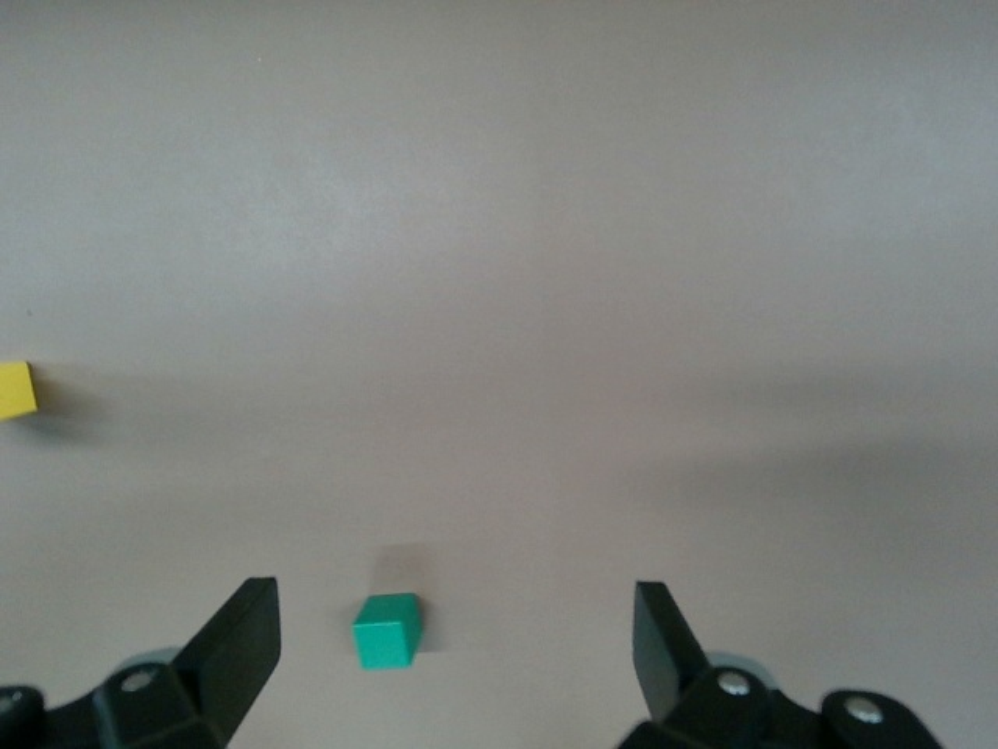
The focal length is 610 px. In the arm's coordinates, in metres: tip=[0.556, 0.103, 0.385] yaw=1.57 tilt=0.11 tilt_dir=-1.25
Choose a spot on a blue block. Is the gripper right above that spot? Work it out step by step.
Blue block: at (385, 624)
Spot straight below the gripper: (532, 378)
Gap right in the image ≈ -0.132 m
Gap up in the image ≈ -0.220 m
Image right, in the arm's axes = (cos(yaw), sin(yaw)) = (cos(1.57), sin(1.57)) = (0.001, 1.000)
Image up, in the arm's axes = (-sin(yaw), cos(yaw)) = (-1.000, 0.001)
Move = gap right × image right + gap up × image up = -0.132 × (0.001, 1.000) + (-0.220) × (-1.000, 0.001) = (0.220, -0.132) m
Goal = tip + move = (0.556, 0.103) + (0.220, -0.132) = (0.776, -0.029) m
Distance to move = √(0.220² + (-0.132)²) = 0.257 m
Lined up (within 0.02 m)? 0.257 ≥ 0.02, so no
